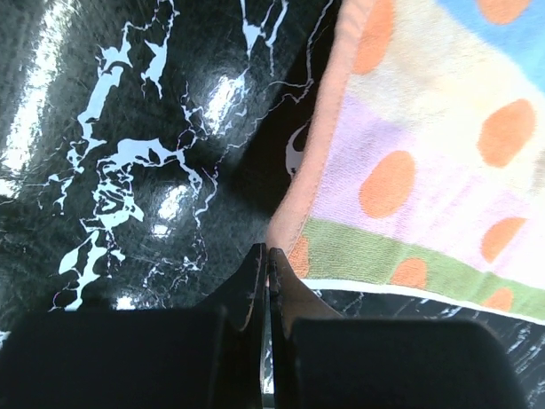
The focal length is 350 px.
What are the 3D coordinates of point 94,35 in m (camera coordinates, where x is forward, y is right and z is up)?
(0.133, -0.068, 0.065)

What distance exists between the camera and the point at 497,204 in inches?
9.92

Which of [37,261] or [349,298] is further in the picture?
[349,298]

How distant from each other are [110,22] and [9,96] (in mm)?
48

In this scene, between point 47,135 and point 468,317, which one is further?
point 468,317

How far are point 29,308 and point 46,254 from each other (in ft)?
0.114

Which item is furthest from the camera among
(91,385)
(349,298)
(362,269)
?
(349,298)

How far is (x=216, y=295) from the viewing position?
0.088 meters

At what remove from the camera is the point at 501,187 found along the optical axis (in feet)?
0.806

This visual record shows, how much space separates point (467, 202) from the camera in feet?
0.781

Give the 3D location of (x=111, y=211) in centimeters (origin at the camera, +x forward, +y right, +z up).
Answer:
(16.7, -7.8, -0.3)

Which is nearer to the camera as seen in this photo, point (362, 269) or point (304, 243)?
point (304, 243)

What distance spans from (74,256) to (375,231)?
0.167 meters

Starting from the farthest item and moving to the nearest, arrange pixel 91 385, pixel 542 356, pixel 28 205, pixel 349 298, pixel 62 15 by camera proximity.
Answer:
pixel 542 356 > pixel 349 298 > pixel 28 205 > pixel 62 15 > pixel 91 385

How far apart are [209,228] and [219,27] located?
9.8 centimetres

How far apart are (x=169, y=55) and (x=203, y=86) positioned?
0.018 meters

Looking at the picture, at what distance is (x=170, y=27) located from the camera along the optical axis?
0.458 feet

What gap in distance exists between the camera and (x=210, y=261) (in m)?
0.198

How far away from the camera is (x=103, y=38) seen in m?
0.134

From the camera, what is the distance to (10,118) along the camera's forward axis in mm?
136

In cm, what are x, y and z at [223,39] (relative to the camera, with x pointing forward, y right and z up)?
(14.8, -2.1, 7.0)

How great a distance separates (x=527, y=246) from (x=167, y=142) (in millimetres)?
299

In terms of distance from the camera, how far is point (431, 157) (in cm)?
21.0
